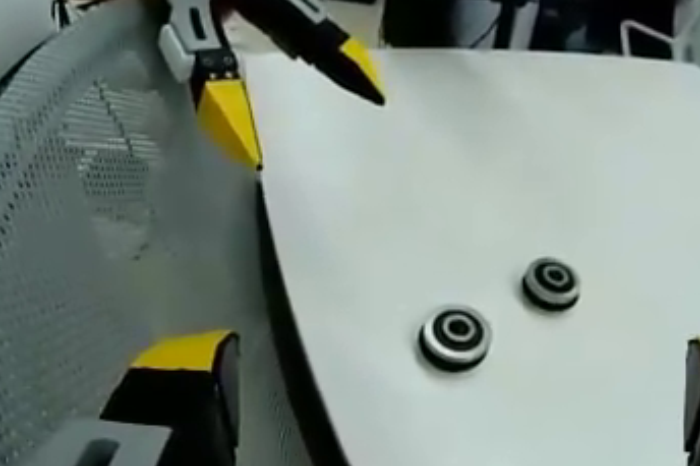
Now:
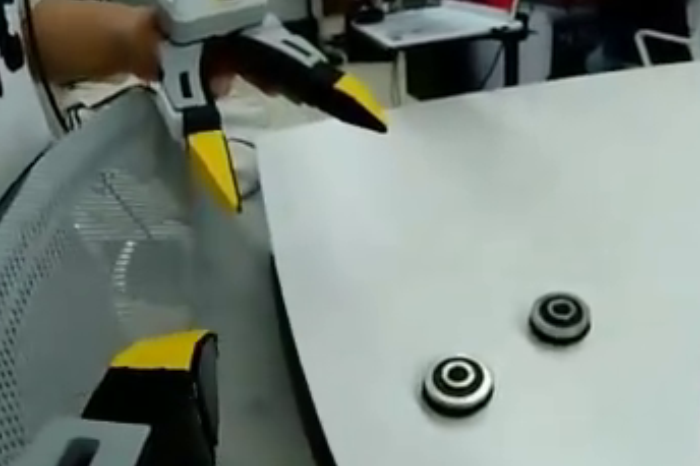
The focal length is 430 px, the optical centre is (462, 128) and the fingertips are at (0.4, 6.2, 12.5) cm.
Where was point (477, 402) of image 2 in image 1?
[474, 357]
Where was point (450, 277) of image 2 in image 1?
[444, 229]
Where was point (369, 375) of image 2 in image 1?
[362, 319]
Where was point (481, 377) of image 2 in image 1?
[480, 333]
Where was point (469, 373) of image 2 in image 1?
[469, 327]
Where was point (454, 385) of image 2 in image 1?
[454, 338]
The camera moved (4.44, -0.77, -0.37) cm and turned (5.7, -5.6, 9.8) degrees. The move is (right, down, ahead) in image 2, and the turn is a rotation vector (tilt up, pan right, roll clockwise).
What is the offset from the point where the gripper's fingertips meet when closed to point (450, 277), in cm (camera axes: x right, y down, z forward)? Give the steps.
Match in image 1: (444, 229)
Lens distortion: small
Corrected for the turn = (444, 229) rotated by (-5.7, 5.6, -9.8) degrees = (508, 274)
Disparity in x = 508 - 450 = 58 px
Pixels from centre = 508 - 462 = 46 px
Depth = (focal length * move right - pixels from centre * move ahead) / disparity = (430 * 4.44 - 46 * (-0.37)) / 58 = (1909.2 - (-17.02)) / 58 = 1926.22 / 58 = 33.2 cm
Right of the camera ≈ -0.9 cm
Down from the camera ≈ 12.0 cm
From the fingertips = (right, down, depth) - fingertips = (-0.9, 12.0, 33.2) - (0.4, 6.2, 12.5) = (-1.3, 5.8, 20.7) cm
Is that point where the fingertips would close? no
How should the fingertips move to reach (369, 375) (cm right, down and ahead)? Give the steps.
Match in image 1: (362, 319)
Lens distortion: too large to triangulate
Depth by eye ≈ 24.1 cm
Right of the camera ≈ -6.0 cm
Down from the camera ≈ 15.9 cm
From the fingertips = (right, down, depth) - fingertips = (-6.0, 15.9, 24.1) - (0.4, 6.2, 12.5) = (-6.4, 9.7, 11.6) cm
Is that point where the fingertips would close? no
